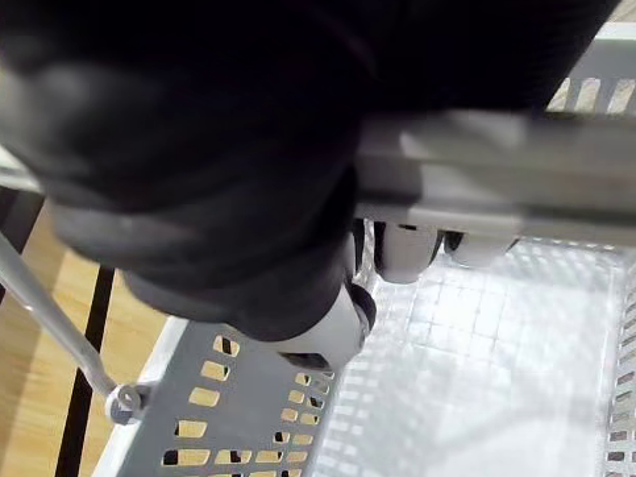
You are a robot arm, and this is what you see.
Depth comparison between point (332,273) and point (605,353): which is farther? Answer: Looks like point (605,353).
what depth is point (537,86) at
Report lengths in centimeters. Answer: 6.7 centimetres from the camera.
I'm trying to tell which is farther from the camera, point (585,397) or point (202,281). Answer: Probably point (585,397).
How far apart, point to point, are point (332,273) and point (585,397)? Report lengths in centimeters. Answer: About 29.3 centimetres.
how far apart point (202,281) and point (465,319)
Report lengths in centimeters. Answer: ~28.5 centimetres
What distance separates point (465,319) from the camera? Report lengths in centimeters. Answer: Somewhere near 30.3 centimetres.
